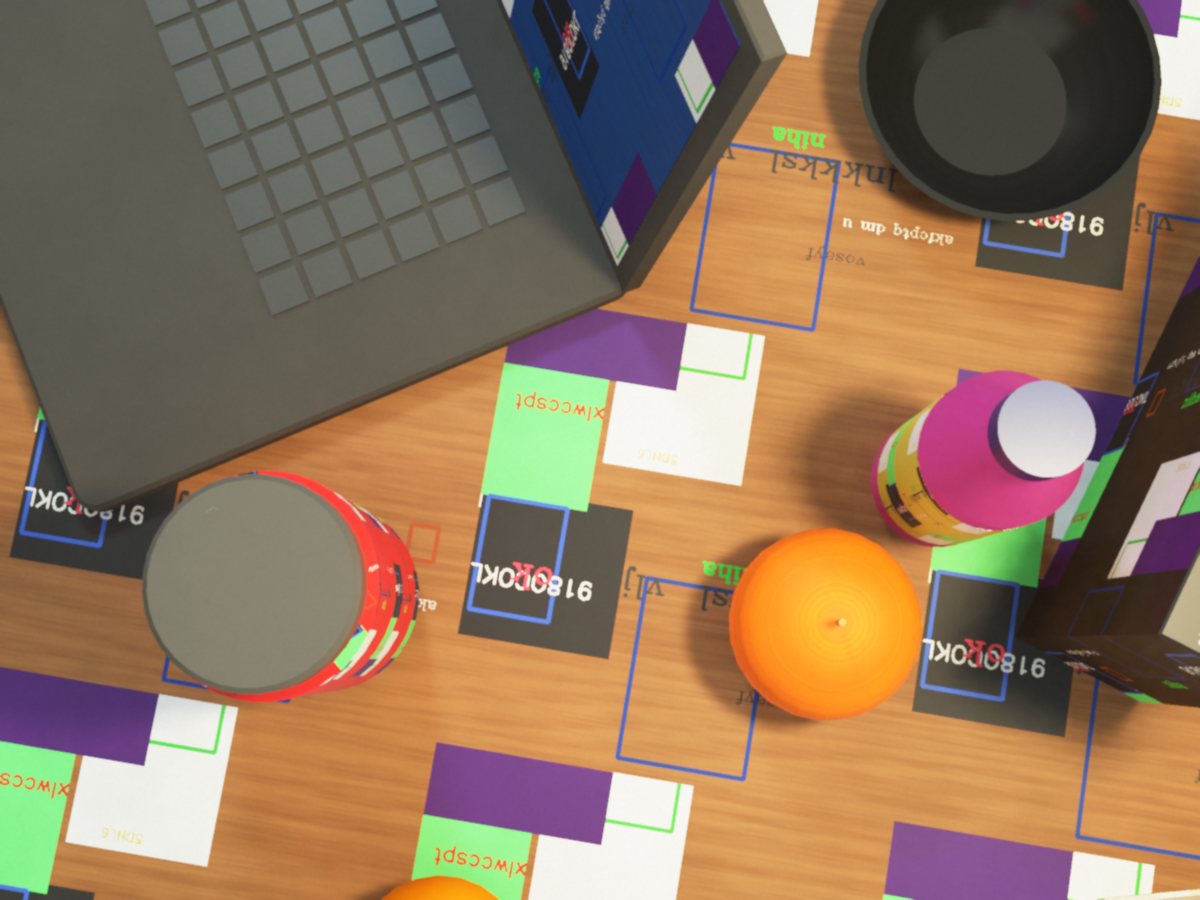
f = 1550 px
Q: Compare the jar at (x=278, y=588) with the bowl at (x=1010, y=99): which one is closer to the camera?
A: The jar
Q: Range to point (x=418, y=17)?
A: 25.3 inches
Q: Is the bottle at (x=983, y=459) less than 40 inches away from where the picture was taken? (Y/N)
A: Y
